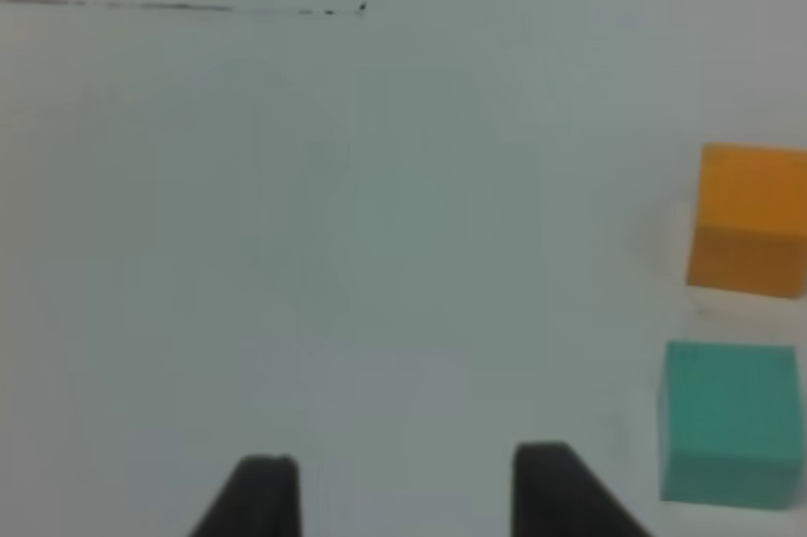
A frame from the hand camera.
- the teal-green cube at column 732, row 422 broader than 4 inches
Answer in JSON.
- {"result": false}
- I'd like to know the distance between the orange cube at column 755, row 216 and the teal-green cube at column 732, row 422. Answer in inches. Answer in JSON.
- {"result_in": 3.2}
